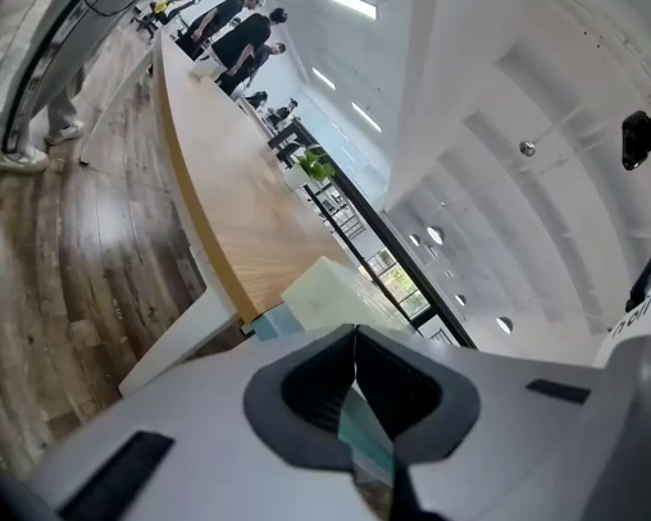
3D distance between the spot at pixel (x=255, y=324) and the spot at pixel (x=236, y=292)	1.6 in
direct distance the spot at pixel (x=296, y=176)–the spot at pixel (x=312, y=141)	20.3 in
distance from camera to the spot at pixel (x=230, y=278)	8.2 in
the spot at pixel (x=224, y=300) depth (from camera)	9.1 in
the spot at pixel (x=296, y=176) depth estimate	30.7 in
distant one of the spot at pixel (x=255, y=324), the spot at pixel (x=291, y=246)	the spot at pixel (x=291, y=246)
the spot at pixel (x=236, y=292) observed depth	8.2 in
